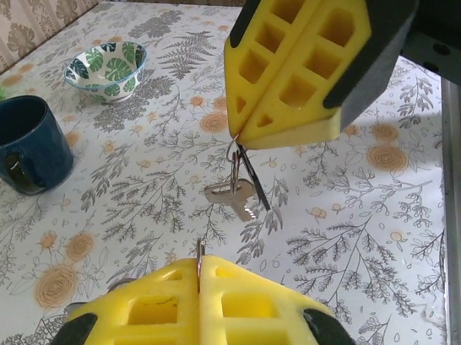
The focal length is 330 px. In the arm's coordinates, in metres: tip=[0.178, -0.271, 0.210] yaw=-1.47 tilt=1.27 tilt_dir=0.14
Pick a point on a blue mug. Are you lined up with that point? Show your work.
Blue mug: at (19, 143)
Where the gripper would land if it went straight down: below the picture
Error right in the picture ≈ -0.194 m
Error up in the picture ≈ 0.204 m
Picture right, in the arm's axes = (cos(yaw), sin(yaw)) = (cos(-1.47), sin(-1.47)) = (0.101, -0.995)
Picture up, in the arm's axes = (-sin(yaw), cos(yaw)) = (0.995, 0.101)
Move = error right · picture right + error up · picture up = -0.194 · (0.101, -0.995) + 0.204 · (0.995, 0.101) = (0.183, 0.214) m
New position = tip + move = (0.178, -0.271) + (0.183, 0.214) = (0.361, -0.057) m
Distance to move = √(0.183² + 0.214²) = 0.282 m
Lined up (within 0.02 m)? 0.282 ≥ 0.02, so no
